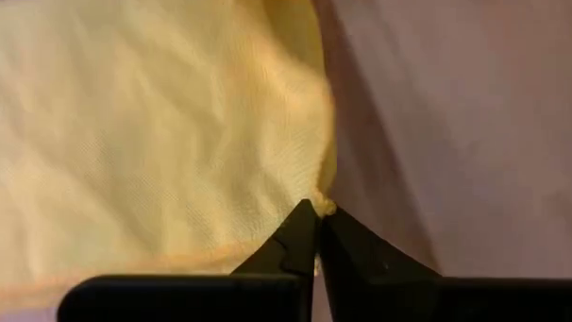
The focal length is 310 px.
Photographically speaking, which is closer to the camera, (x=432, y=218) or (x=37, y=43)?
(x=432, y=218)

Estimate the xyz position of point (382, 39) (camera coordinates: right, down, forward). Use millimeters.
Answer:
(42, -53, 132)

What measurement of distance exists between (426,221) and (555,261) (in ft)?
0.157

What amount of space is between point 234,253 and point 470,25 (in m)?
0.138

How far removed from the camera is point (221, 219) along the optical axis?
0.130 metres

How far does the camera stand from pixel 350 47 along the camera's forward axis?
0.437 ft

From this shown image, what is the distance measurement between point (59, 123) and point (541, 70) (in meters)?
0.215

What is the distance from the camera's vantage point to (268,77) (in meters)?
0.134

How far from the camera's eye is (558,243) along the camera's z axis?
4.35 inches

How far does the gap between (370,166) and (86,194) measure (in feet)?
0.420

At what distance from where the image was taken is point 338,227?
3.24 inches

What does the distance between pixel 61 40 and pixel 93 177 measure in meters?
0.072

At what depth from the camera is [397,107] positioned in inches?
4.99

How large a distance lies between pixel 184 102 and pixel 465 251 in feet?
0.438

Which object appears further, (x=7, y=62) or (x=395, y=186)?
(x=7, y=62)

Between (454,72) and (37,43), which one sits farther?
(37,43)

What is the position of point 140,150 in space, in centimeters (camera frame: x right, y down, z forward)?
(-6.7, -0.5, 14.1)

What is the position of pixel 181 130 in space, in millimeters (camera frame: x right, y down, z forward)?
(-47, -14, 139)

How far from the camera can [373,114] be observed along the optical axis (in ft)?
0.419

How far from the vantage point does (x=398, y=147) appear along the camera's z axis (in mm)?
124

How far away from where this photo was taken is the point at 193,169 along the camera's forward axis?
0.135m
